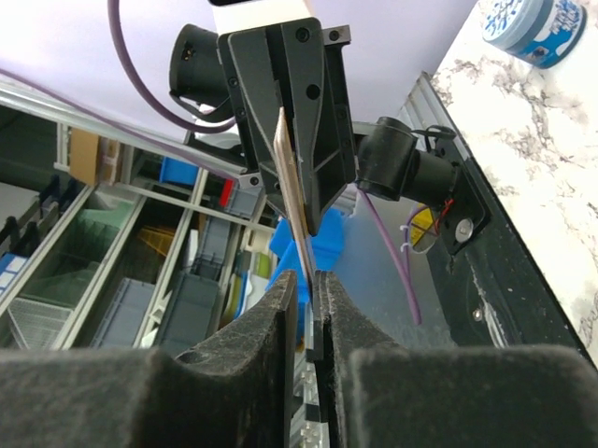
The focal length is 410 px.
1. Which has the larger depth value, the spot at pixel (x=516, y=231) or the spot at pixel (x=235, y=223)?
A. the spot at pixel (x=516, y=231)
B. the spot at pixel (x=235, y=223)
B.
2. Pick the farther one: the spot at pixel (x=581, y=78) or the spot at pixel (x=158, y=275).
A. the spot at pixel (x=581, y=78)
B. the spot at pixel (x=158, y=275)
B.
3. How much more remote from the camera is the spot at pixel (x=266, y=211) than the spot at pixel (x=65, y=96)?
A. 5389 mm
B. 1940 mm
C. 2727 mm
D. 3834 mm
B.
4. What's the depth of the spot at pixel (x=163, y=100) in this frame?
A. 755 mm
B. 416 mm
A.
